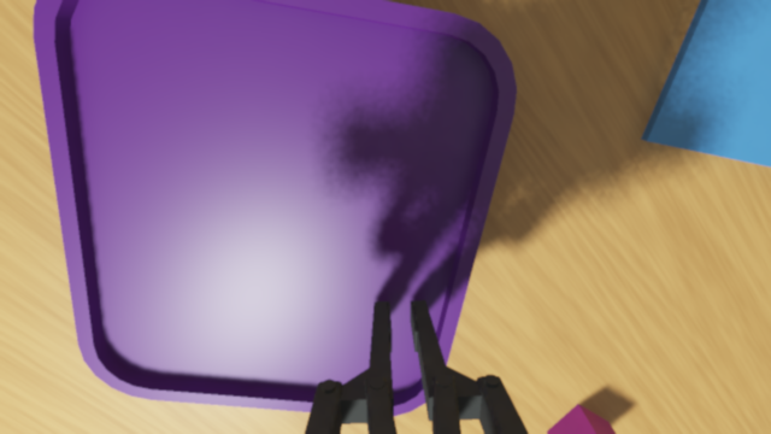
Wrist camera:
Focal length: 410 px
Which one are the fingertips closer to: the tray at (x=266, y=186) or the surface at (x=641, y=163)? The tray
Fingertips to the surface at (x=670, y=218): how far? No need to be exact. 12 centimetres
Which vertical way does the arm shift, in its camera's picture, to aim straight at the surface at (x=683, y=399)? Down
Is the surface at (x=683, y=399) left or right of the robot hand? Right
